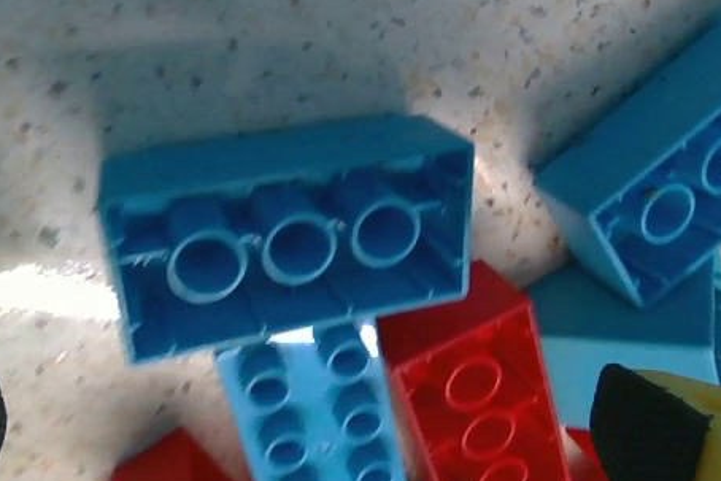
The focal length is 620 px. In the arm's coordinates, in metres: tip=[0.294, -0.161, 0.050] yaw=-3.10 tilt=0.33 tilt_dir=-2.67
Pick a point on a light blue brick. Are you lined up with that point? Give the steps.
Light blue brick: at (312, 404)
Spot straight below the gripper: (268, 334)
Gap right in the picture ≈ 0.009 m
Gap up in the picture ≈ -0.020 m
Picture right, in the arm's axes = (cos(yaw), sin(yaw)) = (cos(-3.10), sin(-3.10)) = (-0.999, -0.042)
Picture up, in the arm's axes = (-sin(yaw), cos(yaw)) = (0.042, -0.999)
Move = gap right * picture right + gap up * picture up = 0.009 * (-0.999, -0.042) + (-0.020) * (0.042, -0.999) = (-0.010, 0.020) m
Target = tip + move = (0.294, -0.161) + (-0.010, 0.020) = (0.284, -0.141) m
Length of the move = sqrt((-0.010)^2 + 0.020^2) = 0.022 m
Lined up (within 0.02 m)? 0.022 >= 0.02, so no
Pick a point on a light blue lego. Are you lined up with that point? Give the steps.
Light blue lego: at (693, 157)
Spot straight below the gripper: (268, 334)
Gap right in the picture ≈ 0.090 m
Gap up in the picture ≈ 0.023 m
Picture right, in the arm's axes = (cos(yaw), sin(yaw)) = (cos(-3.10), sin(-3.10)) = (-0.999, -0.042)
Picture up, in the arm's axes = (-sin(yaw), cos(yaw)) = (0.042, -0.999)
Move = gap right * picture right + gap up * picture up = 0.090 * (-0.999, -0.042) + 0.023 * (0.042, -0.999) = (-0.089, -0.027) m
Target = tip + move = (0.294, -0.161) + (-0.089, -0.027) = (0.205, -0.188) m
Length of the move = sqrt((-0.089)^2 + (-0.027)^2) = 0.093 m
Lined up (within 0.02 m)? 0.093 >= 0.02, so no
